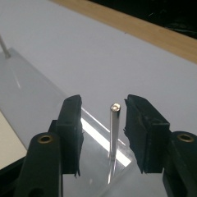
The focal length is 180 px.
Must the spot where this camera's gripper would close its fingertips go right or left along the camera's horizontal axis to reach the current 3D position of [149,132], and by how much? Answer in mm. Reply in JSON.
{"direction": "right", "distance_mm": 18}

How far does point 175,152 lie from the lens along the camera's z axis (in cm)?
6.5

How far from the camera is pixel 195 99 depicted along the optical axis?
0.205 m

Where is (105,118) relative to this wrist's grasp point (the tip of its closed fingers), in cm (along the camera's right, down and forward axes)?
(0.5, 1.5, 7.4)

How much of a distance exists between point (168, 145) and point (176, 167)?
1.0 centimetres

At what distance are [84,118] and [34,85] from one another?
85 millimetres

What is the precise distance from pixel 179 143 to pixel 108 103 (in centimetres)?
13.6

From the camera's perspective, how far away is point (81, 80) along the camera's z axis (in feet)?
0.751

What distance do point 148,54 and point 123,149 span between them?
160 millimetres

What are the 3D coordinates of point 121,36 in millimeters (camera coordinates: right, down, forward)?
(38, -105, 304)

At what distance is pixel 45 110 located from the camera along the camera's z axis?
0.194 metres

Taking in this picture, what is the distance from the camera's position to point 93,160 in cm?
15.6

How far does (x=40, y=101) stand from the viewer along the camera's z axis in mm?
204

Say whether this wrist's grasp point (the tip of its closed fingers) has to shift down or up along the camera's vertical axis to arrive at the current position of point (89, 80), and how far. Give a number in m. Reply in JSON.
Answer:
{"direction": "up", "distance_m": 0.030}

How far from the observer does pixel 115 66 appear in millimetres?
248

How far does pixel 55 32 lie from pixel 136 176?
0.272 meters

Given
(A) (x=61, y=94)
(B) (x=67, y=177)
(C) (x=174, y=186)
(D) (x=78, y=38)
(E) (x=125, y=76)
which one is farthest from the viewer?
(D) (x=78, y=38)

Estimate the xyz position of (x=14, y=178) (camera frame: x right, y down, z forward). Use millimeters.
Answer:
(-31, 29, 63)

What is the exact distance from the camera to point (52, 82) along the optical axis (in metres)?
0.226

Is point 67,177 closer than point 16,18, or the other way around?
point 67,177

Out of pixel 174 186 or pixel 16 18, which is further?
pixel 16 18

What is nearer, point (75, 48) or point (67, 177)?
point (67, 177)

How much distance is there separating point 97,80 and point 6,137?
122 millimetres

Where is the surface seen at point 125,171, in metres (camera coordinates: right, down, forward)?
(0.022, 0.061, 0.151)

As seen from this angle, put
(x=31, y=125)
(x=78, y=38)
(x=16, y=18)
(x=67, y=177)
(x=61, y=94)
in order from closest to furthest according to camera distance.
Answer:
1. (x=67, y=177)
2. (x=31, y=125)
3. (x=61, y=94)
4. (x=78, y=38)
5. (x=16, y=18)

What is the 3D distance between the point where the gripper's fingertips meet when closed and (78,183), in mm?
72

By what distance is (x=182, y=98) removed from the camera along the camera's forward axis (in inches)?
8.16
